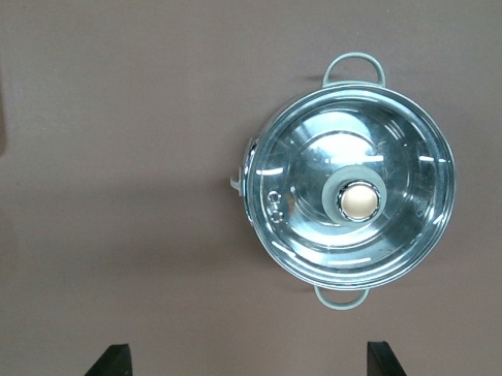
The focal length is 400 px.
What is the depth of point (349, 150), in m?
0.550
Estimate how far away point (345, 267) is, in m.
0.506
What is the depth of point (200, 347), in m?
0.648
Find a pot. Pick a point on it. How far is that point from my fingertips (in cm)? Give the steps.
Where the fingertips would meet: at (250, 349), depth ≈ 16.4 cm
Pot: at (346, 181), depth ≈ 41.5 cm
Ahead = object depth − fingertip depth = 41.5 − 16.4 = 25.1 cm
Right of the fingertips ≈ 8.4 cm
Down from the fingertips ≈ -8.3 cm
Straight-line distance = √(ahead² + right² + down²) = √(25.1² + 8.4² + (-8.3)²) = 27.7 cm
